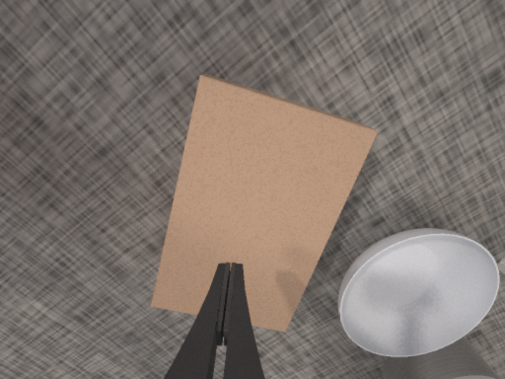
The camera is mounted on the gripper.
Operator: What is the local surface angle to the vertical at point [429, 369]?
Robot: 0°.
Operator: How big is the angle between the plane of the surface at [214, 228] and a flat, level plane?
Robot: 0°.
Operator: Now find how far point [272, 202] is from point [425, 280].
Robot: 20 cm.
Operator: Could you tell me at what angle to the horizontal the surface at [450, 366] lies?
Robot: 90°.
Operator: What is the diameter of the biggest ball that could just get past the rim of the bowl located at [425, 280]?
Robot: 13 cm.
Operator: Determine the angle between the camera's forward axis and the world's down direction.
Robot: 23°.
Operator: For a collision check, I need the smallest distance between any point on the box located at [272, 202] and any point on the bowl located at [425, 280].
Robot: 4 cm.
